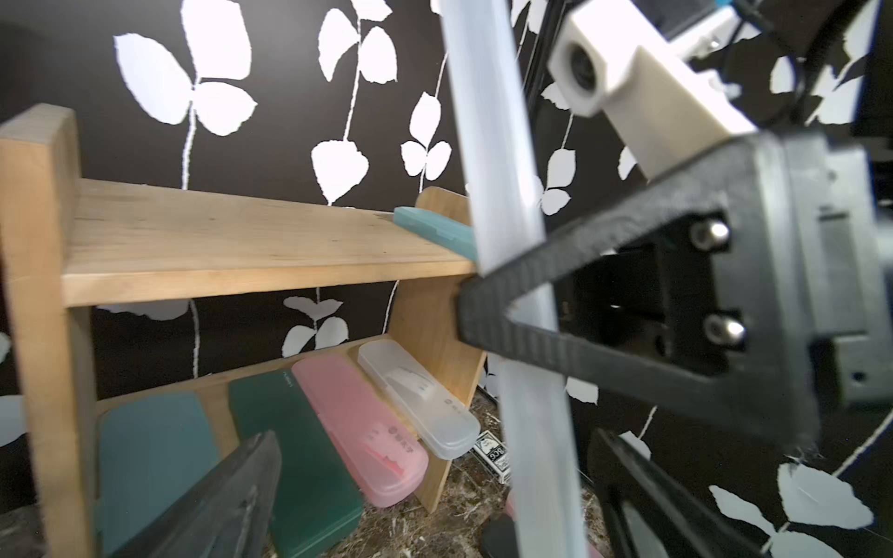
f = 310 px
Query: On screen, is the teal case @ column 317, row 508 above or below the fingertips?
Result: In the picture, the teal case @ column 317, row 508 is below the fingertips.
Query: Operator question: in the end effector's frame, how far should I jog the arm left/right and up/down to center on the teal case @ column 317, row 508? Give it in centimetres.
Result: Move the gripper 10.0 centimetres left and 19.4 centimetres down.
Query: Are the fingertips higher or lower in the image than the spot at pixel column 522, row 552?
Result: In the image, the fingertips appear higher than the spot at pixel column 522, row 552.
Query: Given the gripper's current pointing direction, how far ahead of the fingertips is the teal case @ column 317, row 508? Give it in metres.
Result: 0.086 metres in the pointing direction.
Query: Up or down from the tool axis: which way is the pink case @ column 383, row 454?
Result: You'd move down.
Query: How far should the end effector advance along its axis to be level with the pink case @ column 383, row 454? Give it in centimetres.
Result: Still 15.0 centimetres.
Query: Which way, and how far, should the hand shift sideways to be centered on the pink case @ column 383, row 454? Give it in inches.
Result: It's 2.3 inches left.
